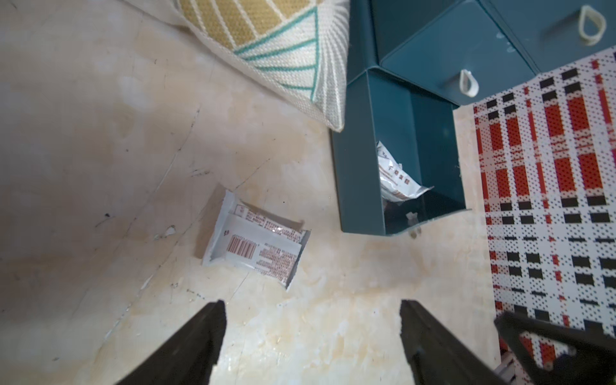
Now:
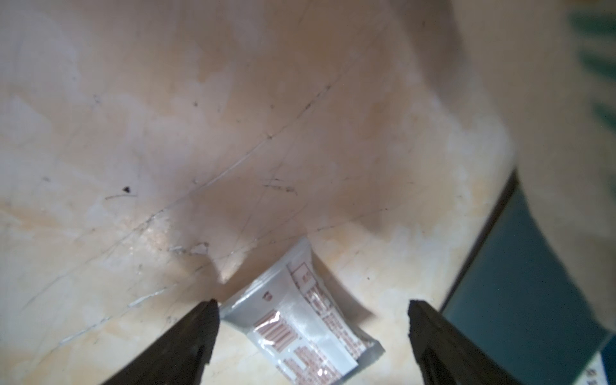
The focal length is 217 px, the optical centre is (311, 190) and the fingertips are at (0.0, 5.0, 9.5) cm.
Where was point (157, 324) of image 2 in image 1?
[166, 292]
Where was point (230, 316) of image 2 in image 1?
[211, 257]
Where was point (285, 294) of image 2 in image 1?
[235, 224]
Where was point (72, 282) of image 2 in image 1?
[96, 290]
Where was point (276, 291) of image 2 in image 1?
[229, 227]
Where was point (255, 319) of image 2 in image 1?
[225, 247]
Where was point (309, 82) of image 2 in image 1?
[186, 113]
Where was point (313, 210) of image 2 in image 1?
[227, 177]
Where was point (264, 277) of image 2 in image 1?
[220, 227]
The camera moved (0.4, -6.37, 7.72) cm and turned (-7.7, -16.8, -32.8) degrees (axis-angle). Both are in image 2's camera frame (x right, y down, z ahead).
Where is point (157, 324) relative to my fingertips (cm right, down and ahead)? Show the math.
Match in image 1: (166, 292)
Lens distortion: small
Without the rotation = (166, 292) rotated by (7.7, 16.8, 32.8) degrees = (227, 186)
Shift in y = 186 - 324 = -138 px
Pixels from centre = 186 - 190 = -4 px
Depth = (focal length × move down - pixels from centre × move ahead) / shift = (217 × (-6.37) - (-4) × 7.72) / (-138) = (-1382.29 - (-30.88)) / (-138) = -1351.41 / (-138) = 9.8 cm
Right of the camera ≈ -7.0 cm
Down from the camera ≈ 5.7 cm
From the fingertips = (right, down, depth) - fingertips = (-7.0, 5.7, 9.8) - (0.0, 5.0, 9.5) = (-7.0, 0.7, 0.3) cm
Is that point where the fingertips would close? no
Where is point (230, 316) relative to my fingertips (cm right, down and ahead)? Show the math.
Match in image 1: (211, 257)
Lens distortion: small
Without the rotation = (211, 257) rotated by (7.7, 16.8, 32.8) degrees = (269, 182)
Shift in y = 182 - 316 = -134 px
Pixels from centre = 182 - 190 = -8 px
Depth = (focal length × move down - pixels from centre × move ahead) / shift = (217 × (-6.37) - (-8) × 7.72) / (-134) = (-1382.29 - (-61.76)) / (-134) = -1320.53 / (-134) = 9.9 cm
Right of the camera ≈ -3.7 cm
Down from the camera ≈ 5.4 cm
From the fingertips = (right, down, depth) - fingertips = (-3.7, 5.4, 9.9) - (0.0, 5.0, 9.5) = (-3.7, 0.4, 0.4) cm
Is that point where the fingertips would close? maybe
